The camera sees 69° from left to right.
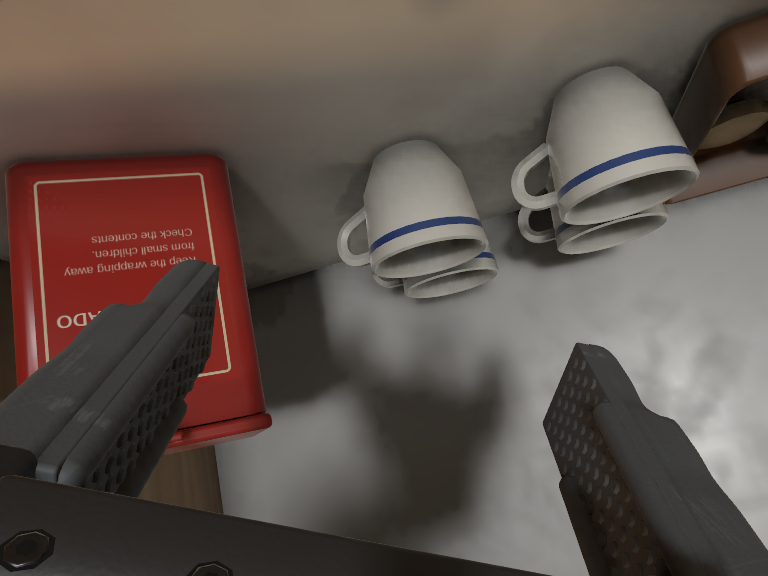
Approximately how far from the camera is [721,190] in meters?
0.388

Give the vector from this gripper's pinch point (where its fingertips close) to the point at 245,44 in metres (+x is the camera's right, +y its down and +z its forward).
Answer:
(-0.050, -0.101, 0.042)

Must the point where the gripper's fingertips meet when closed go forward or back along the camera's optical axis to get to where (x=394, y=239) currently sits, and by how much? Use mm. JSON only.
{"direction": "forward", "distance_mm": 115}

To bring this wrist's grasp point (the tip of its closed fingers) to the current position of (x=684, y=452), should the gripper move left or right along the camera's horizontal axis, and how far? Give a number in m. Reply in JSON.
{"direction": "right", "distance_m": 0.058}

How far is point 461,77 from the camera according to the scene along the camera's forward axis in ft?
0.793

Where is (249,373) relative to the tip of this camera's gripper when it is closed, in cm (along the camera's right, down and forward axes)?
(-5.7, 1.9, 8.0)

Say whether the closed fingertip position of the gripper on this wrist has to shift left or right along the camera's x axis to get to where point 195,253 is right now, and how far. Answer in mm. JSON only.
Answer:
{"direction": "left", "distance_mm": 82}

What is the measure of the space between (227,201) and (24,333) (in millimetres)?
95

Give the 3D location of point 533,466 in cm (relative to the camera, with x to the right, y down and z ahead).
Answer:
(10.6, 12.7, 40.0)

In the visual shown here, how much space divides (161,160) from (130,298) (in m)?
0.064

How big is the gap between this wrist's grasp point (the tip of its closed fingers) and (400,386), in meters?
0.290

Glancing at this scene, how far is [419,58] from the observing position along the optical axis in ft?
0.730

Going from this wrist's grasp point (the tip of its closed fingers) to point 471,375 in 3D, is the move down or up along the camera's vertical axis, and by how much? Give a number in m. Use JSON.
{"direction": "down", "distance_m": 0.049}

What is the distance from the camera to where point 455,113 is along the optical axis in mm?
270

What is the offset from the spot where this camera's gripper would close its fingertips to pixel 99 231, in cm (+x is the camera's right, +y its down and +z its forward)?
(-11.9, -4.0, 7.8)

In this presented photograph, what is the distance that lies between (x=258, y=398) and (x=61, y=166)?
12.7cm

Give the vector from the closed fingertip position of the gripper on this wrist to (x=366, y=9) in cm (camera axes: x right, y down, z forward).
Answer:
(-0.8, -11.1, 3.8)

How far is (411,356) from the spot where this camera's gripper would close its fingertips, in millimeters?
288

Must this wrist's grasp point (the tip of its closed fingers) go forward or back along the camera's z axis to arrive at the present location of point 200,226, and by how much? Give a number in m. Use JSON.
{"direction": "forward", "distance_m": 0.091}

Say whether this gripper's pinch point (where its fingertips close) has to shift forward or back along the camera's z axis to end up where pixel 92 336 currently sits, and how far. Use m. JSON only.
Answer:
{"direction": "back", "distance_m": 0.049}
